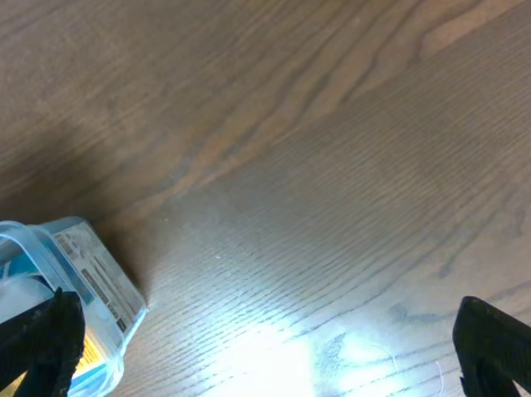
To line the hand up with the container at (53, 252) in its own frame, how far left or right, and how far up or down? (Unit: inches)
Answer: Move 6.0 in left and 3.2 in down.
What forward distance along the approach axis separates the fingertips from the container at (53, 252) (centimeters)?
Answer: 15.0 cm in the pointing direction.
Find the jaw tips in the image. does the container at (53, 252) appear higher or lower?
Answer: The container at (53, 252) is higher in the image.
